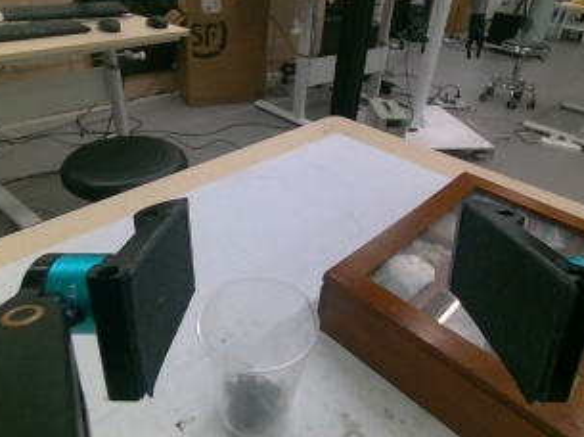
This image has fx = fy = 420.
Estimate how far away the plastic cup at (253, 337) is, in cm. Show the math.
Physical span ≈ 10.0 cm
Edges: (223, 427), (273, 280)
Apparent span = √((273 - 223)² + (427 - 280)²) = 155 px
Distance = focal length · physical span / apparent span = 420 · 10.0 / 155 = 27.1 cm
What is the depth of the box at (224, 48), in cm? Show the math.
Physical span ≈ 52.7 cm
Edges: (179, 48), (265, 48)
Apparent span = 265 - 179 = 86 px
Distance = focal length · physical span / apparent span = 420 · 52.7 / 86 = 257.4 cm
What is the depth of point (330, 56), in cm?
236.5
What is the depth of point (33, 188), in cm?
172.3
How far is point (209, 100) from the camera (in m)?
2.622
